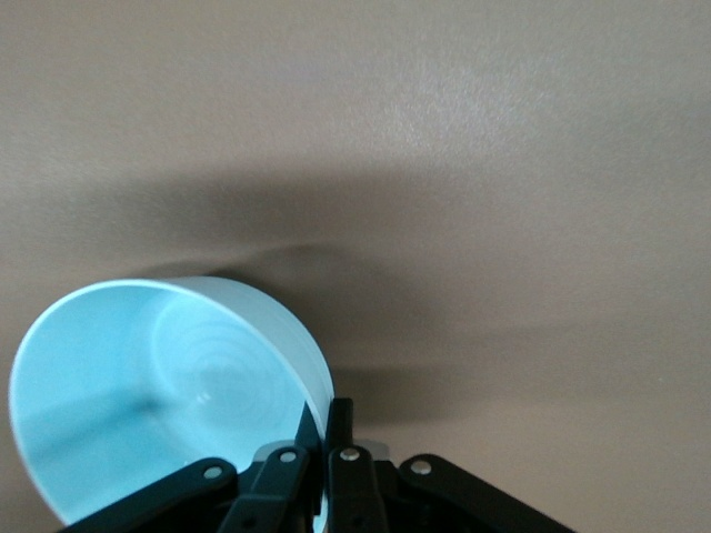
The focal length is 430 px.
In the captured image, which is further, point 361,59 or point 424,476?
point 361,59

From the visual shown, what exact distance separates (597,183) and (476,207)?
0.155ft

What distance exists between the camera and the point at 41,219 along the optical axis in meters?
0.180

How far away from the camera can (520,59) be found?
157mm

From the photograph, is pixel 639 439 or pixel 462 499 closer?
pixel 462 499

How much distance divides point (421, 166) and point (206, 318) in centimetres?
11.1

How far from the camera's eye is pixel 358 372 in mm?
191

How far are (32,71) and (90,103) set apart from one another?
0.024 metres

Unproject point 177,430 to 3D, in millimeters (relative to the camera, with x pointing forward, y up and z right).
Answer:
(201, -76, -85)

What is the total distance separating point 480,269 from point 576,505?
0.412 ft

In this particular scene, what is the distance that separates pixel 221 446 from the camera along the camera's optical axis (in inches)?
7.93

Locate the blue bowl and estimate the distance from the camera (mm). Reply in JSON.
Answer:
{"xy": [144, 390], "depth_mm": 196}

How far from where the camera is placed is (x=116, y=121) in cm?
16.9

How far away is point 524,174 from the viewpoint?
0.547 feet

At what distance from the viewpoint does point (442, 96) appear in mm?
162

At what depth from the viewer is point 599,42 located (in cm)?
15.5

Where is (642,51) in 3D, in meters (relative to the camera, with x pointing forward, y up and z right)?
(0.155, 0.079, 0.103)
